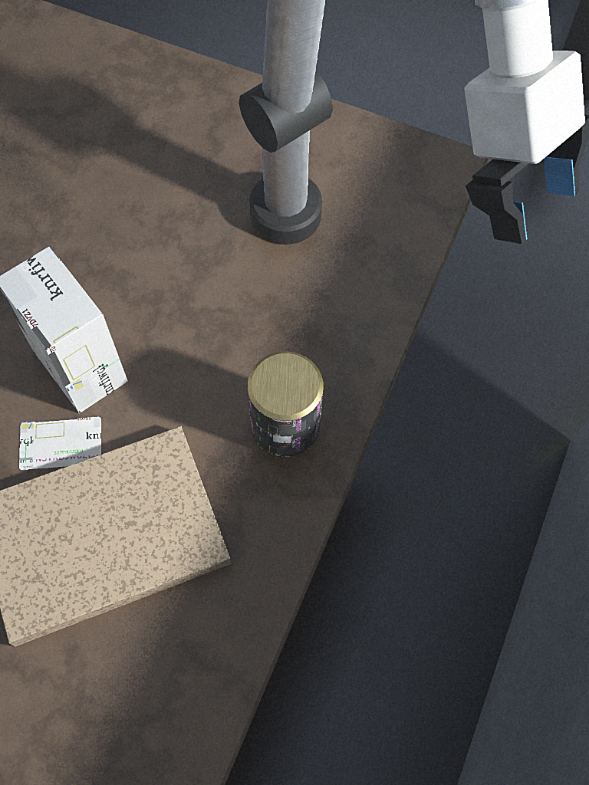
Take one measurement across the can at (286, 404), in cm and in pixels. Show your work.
Physical span ≈ 7.0 cm
Edge pixels: (249, 404), (321, 404)
Span in the image = 321 - 249 = 72 px
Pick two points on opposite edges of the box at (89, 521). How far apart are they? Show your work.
Physical span ≈ 15.4 cm
Edge pixels: (69, 466), (121, 606)
Span in the image = sqrt((121 - 69)^2 + (606 - 466)^2) = 149 px
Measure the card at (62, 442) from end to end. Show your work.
Physical span ≈ 8.5 cm
Edge pixels: (20, 446), (100, 440)
Span in the image = sqrt((100 - 20)^2 + (446 - 440)^2) = 80 px
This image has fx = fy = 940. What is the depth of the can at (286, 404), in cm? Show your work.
Distance from the camera = focal length * physical span / span in the image = 940 * 7.0 / 72 = 91.4 cm
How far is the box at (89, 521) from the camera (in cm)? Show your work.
Distance from the camera = focal length * physical span / span in the image = 940 * 15.4 / 149 = 97.2 cm
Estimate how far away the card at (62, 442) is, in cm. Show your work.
Distance from the camera = focal length * physical span / span in the image = 940 * 8.5 / 80 = 99.9 cm
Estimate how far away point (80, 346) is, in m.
0.91
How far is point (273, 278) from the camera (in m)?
1.09
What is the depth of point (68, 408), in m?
1.02
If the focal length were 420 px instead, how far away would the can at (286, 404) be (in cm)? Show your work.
Distance from the camera = focal length * physical span / span in the image = 420 * 7.0 / 72 = 40.8 cm
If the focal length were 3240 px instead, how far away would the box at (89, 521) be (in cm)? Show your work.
Distance from the camera = focal length * physical span / span in the image = 3240 * 15.4 / 149 = 334.9 cm
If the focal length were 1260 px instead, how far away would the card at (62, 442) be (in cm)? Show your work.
Distance from the camera = focal length * physical span / span in the image = 1260 * 8.5 / 80 = 133.9 cm
